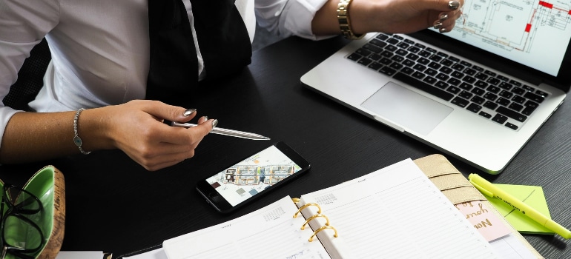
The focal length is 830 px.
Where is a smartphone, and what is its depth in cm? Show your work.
Pixel: (253, 177)
Edges: (205, 197), (300, 156)
Size in pixels = sqrt((300 - 205)^2 + (197 - 156)^2) = 103 px
True size ≈ 12.2 cm
Distance from the camera = focal length * true size / size in pixels = 830 * 12.2 / 103 = 98.3 cm
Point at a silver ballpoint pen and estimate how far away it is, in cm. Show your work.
Pixel: (225, 132)
Edges: (170, 123), (269, 139)
Size in pixels = sqrt((269 - 170)^2 + (139 - 123)^2) = 100 px
True size ≈ 12.1 cm
Distance from the camera = focal length * true size / size in pixels = 830 * 12.1 / 100 = 100.4 cm
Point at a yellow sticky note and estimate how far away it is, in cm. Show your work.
Pixel: (529, 200)
Edges: (494, 183), (552, 233)
Size in pixels = sqrt((552 - 494)^2 + (233 - 183)^2) = 77 px
True size ≈ 8.6 cm
Distance from the camera = focal length * true size / size in pixels = 830 * 8.6 / 77 = 92.7 cm
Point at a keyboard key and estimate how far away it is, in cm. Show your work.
Pixel: (424, 86)
Edges: (394, 75), (451, 98)
Size in pixels = sqrt((451 - 394)^2 + (98 - 75)^2) = 61 px
True size ≈ 8.1 cm
Distance from the camera = focal length * true size / size in pixels = 830 * 8.1 / 61 = 110.2 cm
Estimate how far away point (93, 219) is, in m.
0.946
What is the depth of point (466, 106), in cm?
105.2
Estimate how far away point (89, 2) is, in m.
1.024
